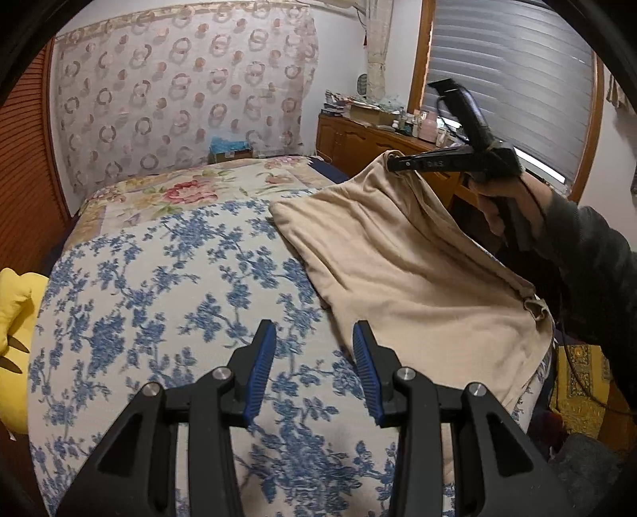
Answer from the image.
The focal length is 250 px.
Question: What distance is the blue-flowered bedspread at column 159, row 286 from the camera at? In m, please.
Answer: 0.23 meters

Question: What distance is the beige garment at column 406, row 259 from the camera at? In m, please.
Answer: 0.27 meters

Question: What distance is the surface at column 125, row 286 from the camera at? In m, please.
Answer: 0.22 meters

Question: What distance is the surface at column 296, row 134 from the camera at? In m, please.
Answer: 2.05 meters

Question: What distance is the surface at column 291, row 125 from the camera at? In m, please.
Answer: 1.97 meters

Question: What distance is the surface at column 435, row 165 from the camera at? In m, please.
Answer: 0.23 meters

